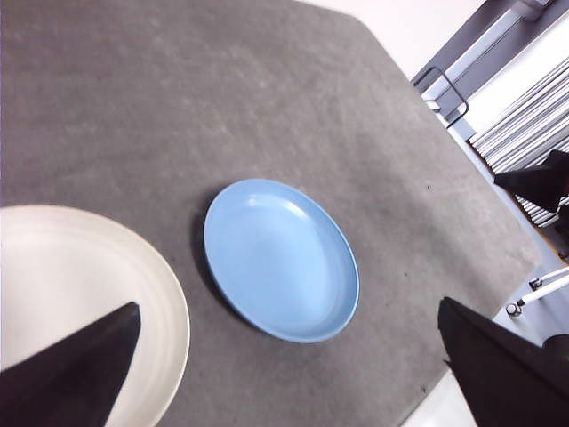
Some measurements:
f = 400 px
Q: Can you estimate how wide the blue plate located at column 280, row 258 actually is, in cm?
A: 19.6 cm
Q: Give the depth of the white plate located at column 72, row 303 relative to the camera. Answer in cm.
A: 32.2 cm
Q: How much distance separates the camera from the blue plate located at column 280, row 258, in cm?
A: 46.2 cm
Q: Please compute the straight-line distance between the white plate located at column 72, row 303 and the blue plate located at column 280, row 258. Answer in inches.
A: 8.4 in
